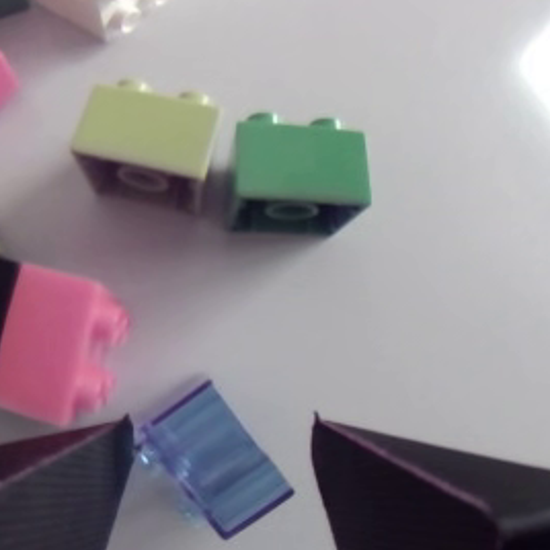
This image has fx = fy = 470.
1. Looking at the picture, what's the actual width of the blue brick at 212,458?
About 1.8 cm
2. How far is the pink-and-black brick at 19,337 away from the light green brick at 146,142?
About 5.1 cm
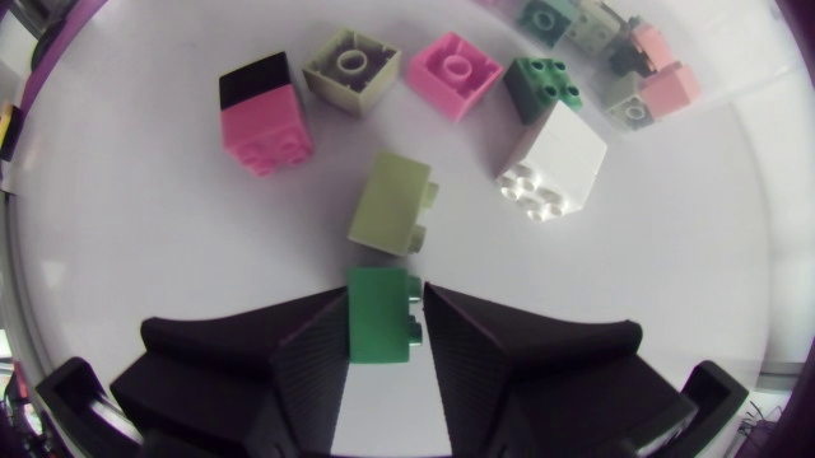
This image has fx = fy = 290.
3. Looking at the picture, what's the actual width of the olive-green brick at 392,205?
About 2.0 cm
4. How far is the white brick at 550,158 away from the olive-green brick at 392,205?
About 6.5 cm
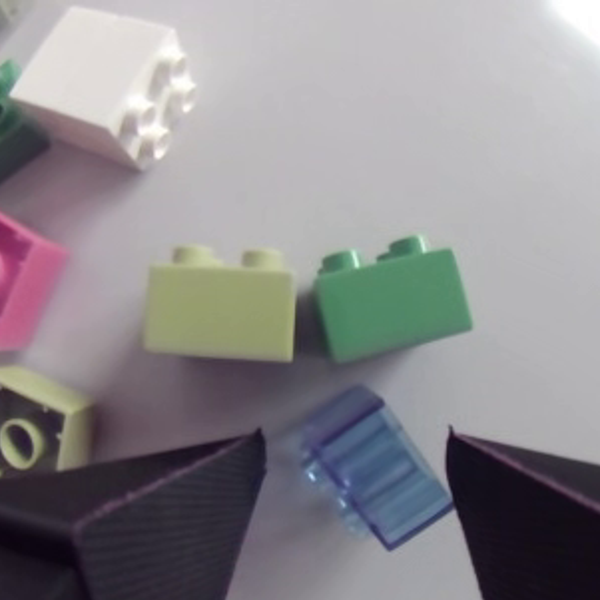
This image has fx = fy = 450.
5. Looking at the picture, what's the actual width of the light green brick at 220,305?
About 2.0 cm
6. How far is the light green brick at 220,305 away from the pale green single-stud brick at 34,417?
About 6.1 cm
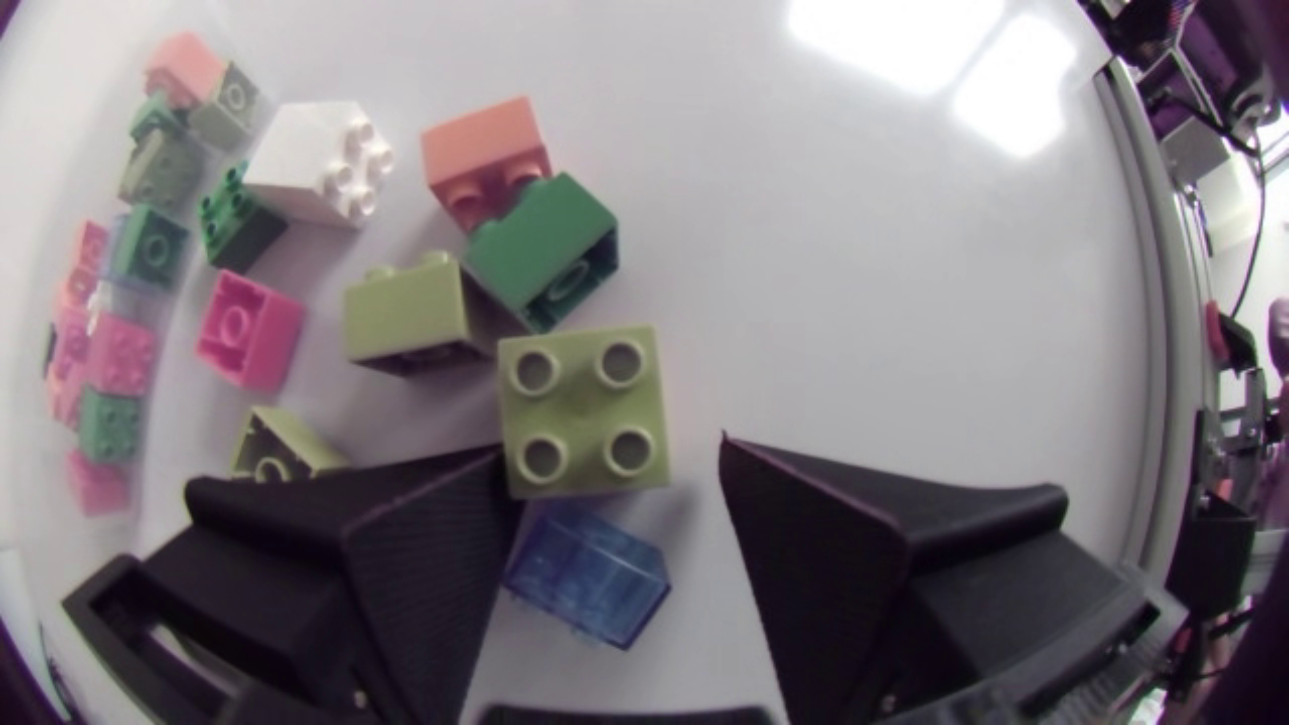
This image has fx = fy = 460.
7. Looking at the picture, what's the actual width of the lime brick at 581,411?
About 3.0 cm
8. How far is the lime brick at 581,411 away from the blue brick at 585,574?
About 3.6 cm
